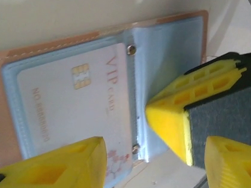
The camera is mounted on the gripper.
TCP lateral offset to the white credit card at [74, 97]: Left: 1.6 inches.
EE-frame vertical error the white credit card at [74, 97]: Up: 0.2 inches.
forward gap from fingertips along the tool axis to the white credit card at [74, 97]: 1.1 inches.
